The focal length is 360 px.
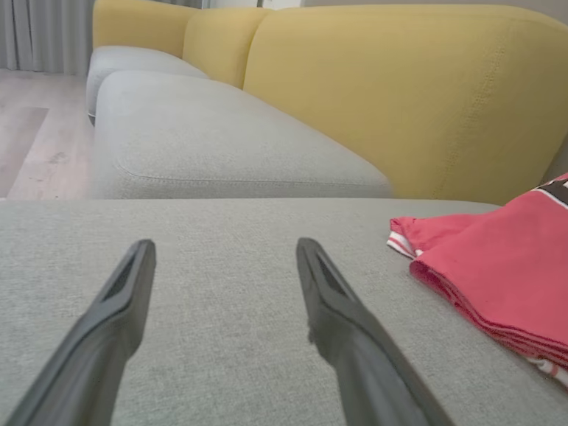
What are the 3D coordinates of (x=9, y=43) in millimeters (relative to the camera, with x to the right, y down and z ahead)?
(-2275, -1439, 2649)

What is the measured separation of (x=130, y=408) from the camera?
5.81 inches

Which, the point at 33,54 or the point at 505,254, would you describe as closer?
the point at 505,254

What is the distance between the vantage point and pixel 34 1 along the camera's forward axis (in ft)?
8.58

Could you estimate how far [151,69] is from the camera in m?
1.49

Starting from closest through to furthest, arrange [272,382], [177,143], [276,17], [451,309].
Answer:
[272,382] < [451,309] < [177,143] < [276,17]

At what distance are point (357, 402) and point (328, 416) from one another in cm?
12.2

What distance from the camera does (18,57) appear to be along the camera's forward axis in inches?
107.06

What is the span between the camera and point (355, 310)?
0.08 meters

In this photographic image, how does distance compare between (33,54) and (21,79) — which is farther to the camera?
(33,54)

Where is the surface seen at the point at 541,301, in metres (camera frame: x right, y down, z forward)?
(0.171, 0.060, 0.264)

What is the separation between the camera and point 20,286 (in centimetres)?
19.2

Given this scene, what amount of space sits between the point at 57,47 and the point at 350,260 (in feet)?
11.60

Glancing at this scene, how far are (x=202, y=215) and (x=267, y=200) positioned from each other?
0.11 meters

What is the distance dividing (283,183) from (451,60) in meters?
0.40

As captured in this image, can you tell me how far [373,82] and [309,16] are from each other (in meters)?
0.48

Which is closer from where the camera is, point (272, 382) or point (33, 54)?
point (272, 382)

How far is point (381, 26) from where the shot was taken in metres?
0.89

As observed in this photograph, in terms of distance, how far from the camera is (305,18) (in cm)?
119.4

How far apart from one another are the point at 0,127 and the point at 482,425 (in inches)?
77.19

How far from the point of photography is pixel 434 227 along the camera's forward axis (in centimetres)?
33.7

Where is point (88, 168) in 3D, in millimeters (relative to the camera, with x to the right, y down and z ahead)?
(-738, -172, 1261)

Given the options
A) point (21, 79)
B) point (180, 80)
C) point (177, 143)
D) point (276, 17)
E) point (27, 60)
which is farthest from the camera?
point (27, 60)
